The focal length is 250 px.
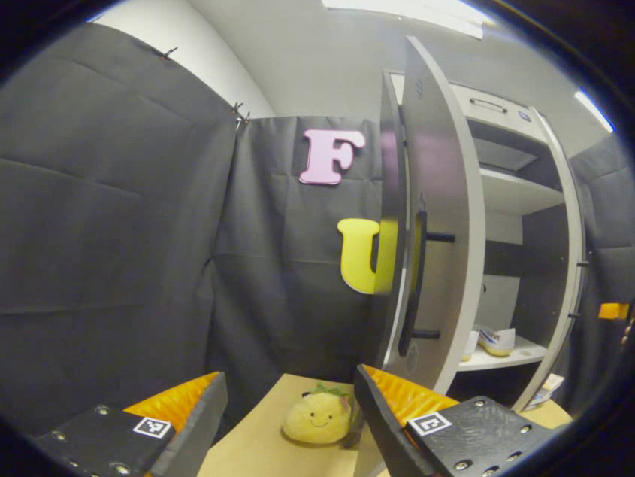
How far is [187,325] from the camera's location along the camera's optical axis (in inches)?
29.99

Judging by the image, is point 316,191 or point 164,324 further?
point 316,191

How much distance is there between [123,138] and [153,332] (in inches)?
27.60

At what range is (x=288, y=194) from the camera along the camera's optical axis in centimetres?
101.2

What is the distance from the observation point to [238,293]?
91.8 cm

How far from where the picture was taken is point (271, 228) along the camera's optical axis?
979mm

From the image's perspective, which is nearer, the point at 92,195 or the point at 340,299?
the point at 92,195

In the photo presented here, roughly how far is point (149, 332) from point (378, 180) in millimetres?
1098

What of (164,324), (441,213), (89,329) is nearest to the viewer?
(441,213)

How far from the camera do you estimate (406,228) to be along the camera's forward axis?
0.430 meters

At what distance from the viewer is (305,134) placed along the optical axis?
1.068 metres

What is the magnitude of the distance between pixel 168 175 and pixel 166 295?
464mm

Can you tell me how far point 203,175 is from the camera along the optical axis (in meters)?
0.844

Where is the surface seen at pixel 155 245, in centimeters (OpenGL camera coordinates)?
(-50.7, -1.8, -63.0)

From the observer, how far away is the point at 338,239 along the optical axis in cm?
95.3

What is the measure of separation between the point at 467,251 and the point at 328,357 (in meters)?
0.893

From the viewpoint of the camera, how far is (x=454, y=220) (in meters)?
0.207

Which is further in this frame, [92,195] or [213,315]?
[213,315]

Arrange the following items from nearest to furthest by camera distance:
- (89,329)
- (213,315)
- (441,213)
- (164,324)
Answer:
(441,213) < (89,329) < (164,324) < (213,315)

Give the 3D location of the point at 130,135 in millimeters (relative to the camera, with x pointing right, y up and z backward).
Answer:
(-530, 362, -483)

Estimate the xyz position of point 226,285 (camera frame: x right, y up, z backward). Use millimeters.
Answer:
(-373, -219, -920)

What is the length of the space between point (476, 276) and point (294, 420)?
0.619 metres

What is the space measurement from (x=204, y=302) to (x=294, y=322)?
15.13 inches
